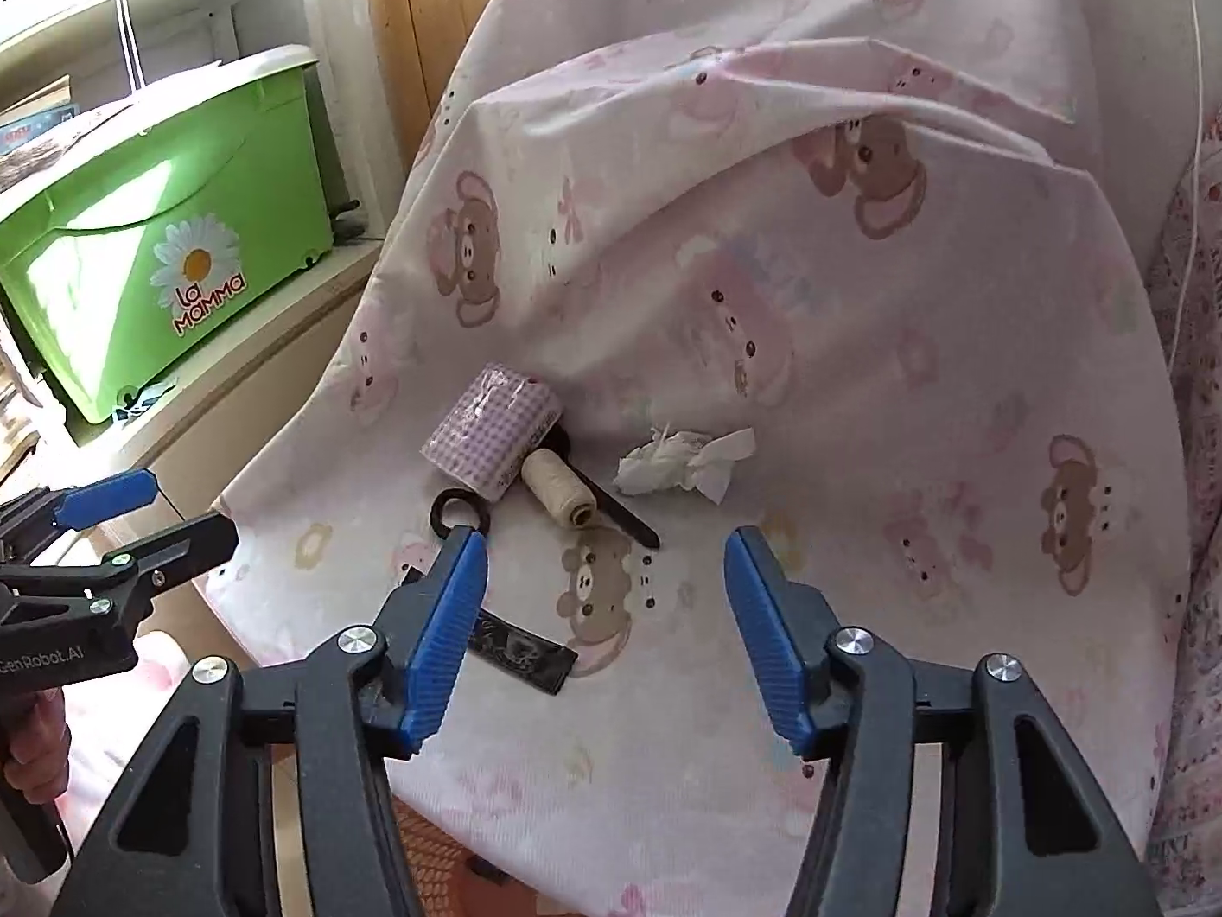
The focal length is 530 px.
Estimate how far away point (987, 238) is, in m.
0.160
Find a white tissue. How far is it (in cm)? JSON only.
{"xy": [685, 459], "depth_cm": 27.3}
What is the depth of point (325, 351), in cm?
56.7
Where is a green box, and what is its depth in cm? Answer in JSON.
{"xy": [186, 206], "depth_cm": 38.8}
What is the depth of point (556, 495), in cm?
27.0
